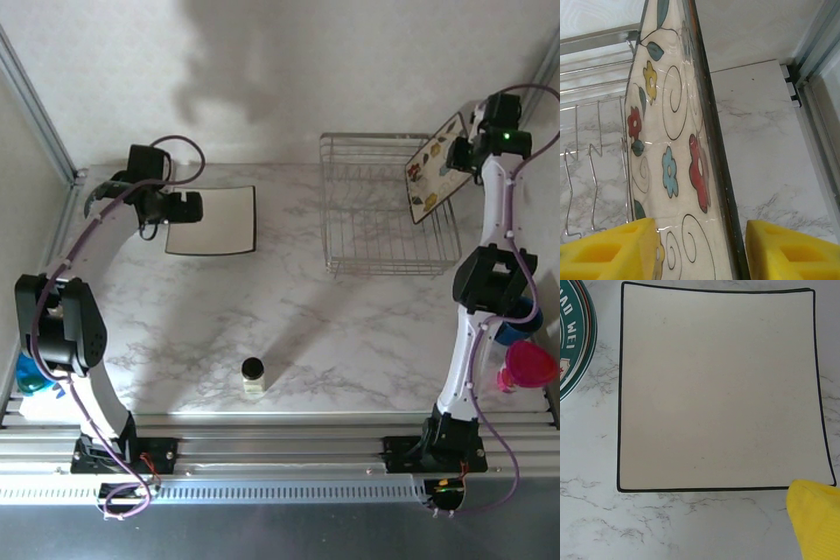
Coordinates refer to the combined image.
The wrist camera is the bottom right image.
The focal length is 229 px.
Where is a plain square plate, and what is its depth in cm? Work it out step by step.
Pixel: (717, 385)
Edge pixels: (619, 387), (819, 387)
Apparent span = 819 - 619 = 200 px
True span ≈ 23.1 cm
Depth = focal length * true span / apparent span = 229 * 23.1 / 200 = 26.4 cm
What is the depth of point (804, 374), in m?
0.270
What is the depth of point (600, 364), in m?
0.262
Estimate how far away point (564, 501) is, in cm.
24.3
